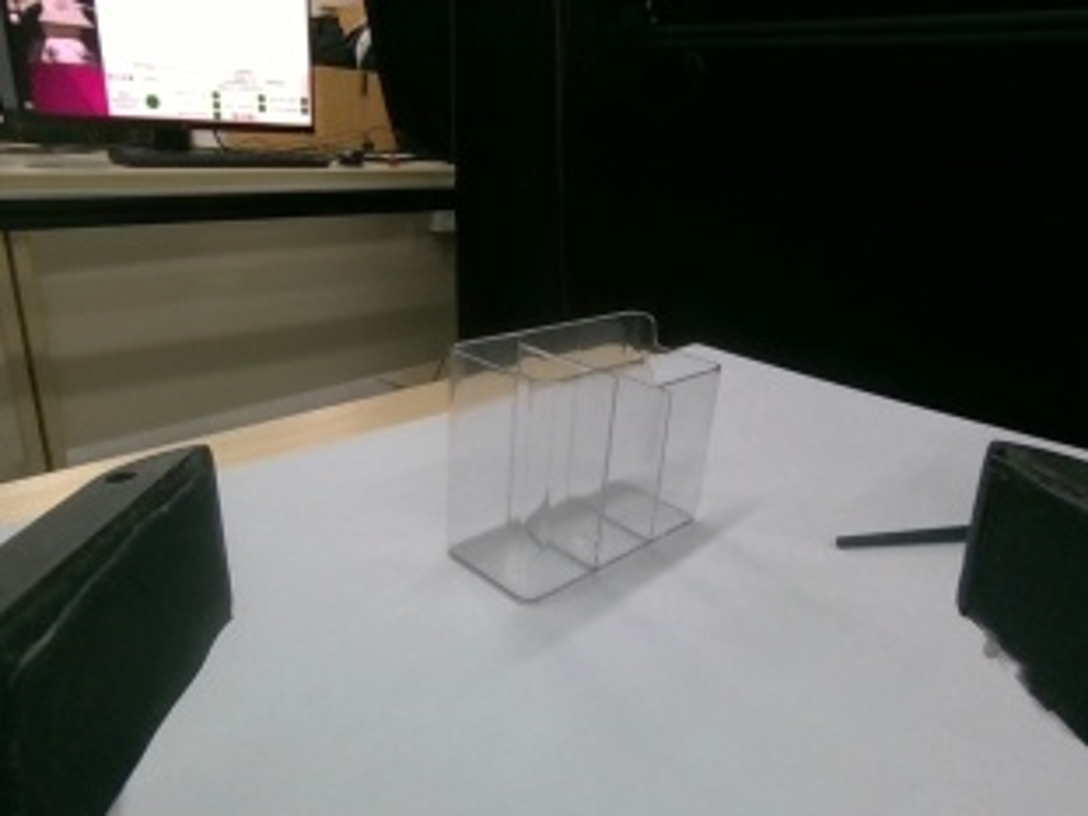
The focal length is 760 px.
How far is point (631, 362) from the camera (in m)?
0.391
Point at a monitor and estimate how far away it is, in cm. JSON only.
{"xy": [166, 68], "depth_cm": 160.3}
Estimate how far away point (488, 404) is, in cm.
31.0
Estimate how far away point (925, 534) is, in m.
0.389
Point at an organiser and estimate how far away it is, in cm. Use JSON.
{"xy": [582, 404], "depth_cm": 30.2}
